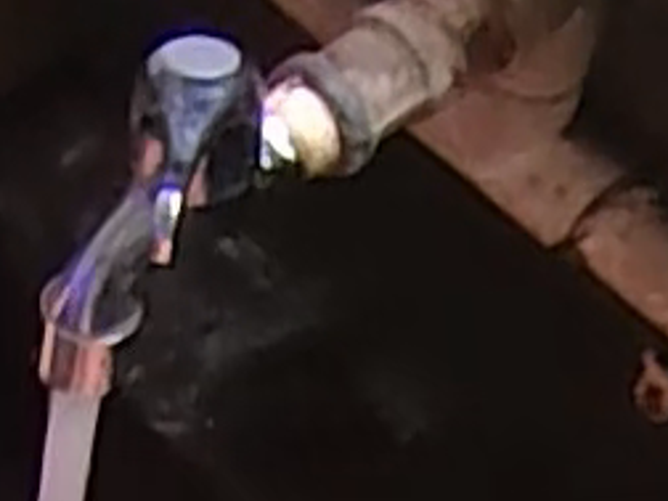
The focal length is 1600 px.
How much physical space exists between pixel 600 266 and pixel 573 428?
18.8 centimetres

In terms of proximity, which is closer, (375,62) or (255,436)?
(375,62)

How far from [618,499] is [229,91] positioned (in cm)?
35.6

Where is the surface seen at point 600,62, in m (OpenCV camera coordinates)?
(0.072, -0.051, 0.443)

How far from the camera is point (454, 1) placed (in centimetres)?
38.2

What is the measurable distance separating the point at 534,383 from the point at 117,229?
0.31 metres

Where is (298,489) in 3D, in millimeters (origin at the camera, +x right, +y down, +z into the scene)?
(-14, 93, 626)

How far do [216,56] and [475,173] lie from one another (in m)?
0.15

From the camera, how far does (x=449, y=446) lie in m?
0.62

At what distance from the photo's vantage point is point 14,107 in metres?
0.67

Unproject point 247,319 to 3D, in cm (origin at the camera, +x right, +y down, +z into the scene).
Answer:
(-3.5, 2.8, 65.0)

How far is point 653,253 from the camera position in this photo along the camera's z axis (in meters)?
0.44

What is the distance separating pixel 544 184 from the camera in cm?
44.9

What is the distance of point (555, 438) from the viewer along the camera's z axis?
624mm

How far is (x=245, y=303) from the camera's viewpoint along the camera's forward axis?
2.137ft

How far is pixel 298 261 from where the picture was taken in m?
0.64

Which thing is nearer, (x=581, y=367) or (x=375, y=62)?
(x=375, y=62)

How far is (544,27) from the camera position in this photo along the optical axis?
0.40m

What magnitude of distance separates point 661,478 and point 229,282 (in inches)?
7.19

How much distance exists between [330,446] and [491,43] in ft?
0.90
